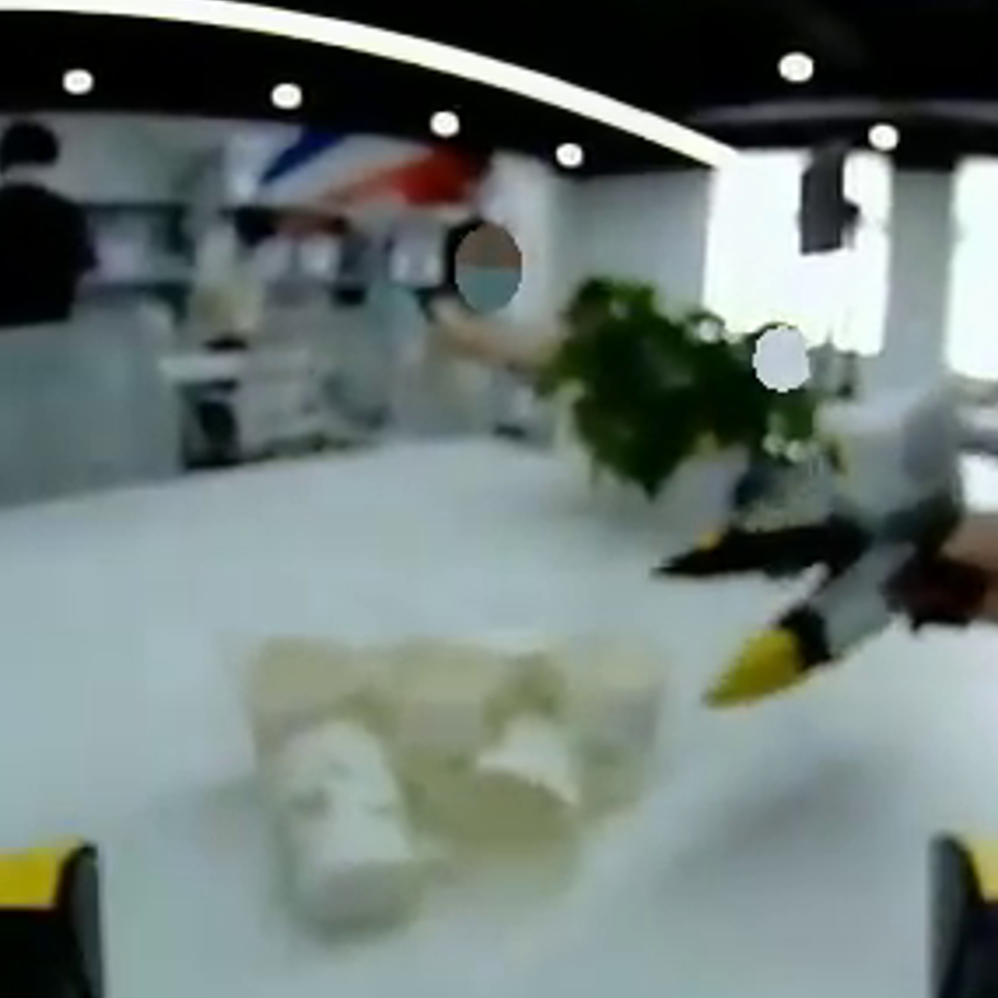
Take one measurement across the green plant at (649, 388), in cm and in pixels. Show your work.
Real size ≈ 29.1 cm
Edges: (561, 344), (774, 451)
Size in the image = √((774 − 561)² + (451 − 344)²) = 238 px
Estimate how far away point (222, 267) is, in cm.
443.7
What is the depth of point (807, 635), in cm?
32.6
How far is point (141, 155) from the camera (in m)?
4.097
